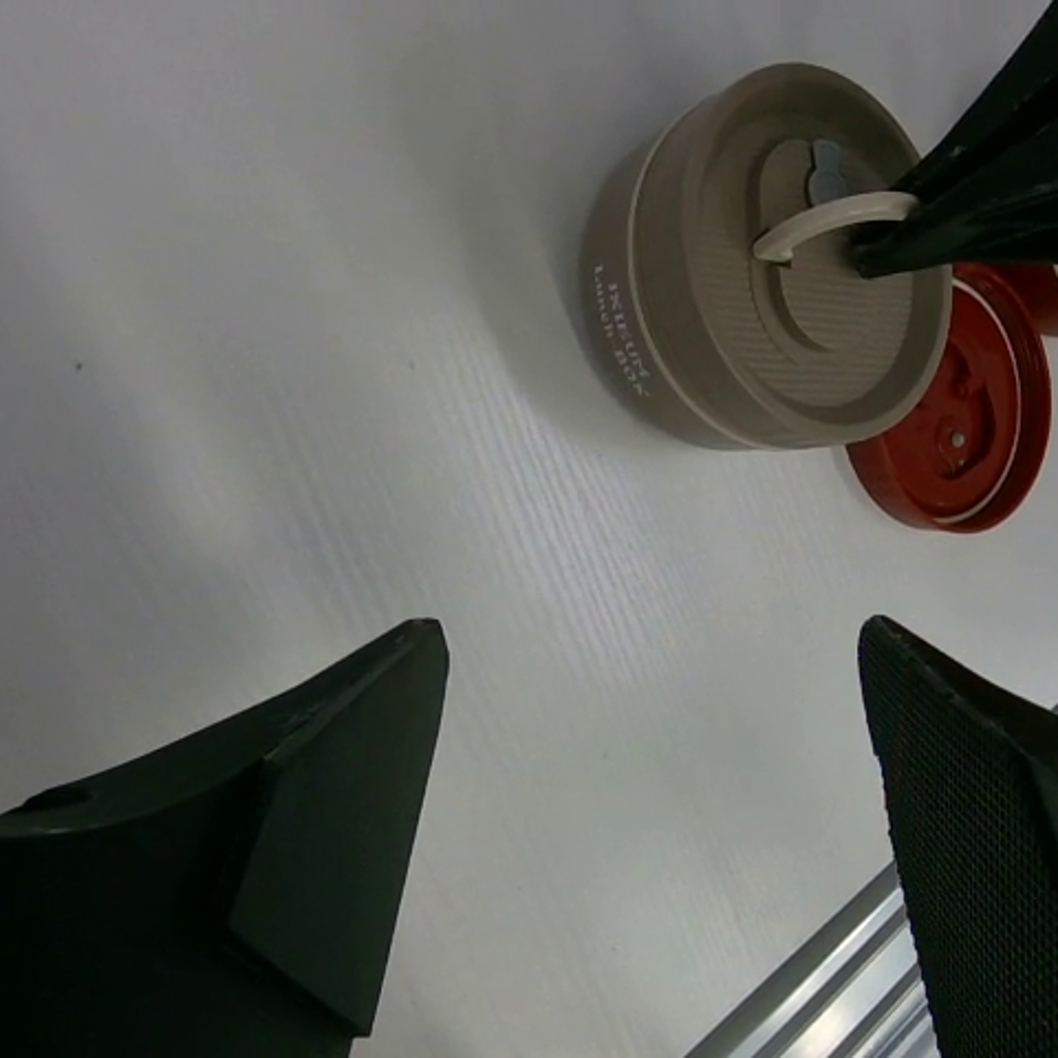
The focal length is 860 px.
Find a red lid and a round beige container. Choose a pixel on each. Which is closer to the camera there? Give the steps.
Red lid: pixel (959, 463), depth ≈ 38.2 cm
Round beige container: pixel (739, 351), depth ≈ 25.0 cm
Depths: 25.0 < 38.2
Answer: round beige container
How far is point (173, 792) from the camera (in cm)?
7.5
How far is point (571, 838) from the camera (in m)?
0.295
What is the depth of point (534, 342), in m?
0.282
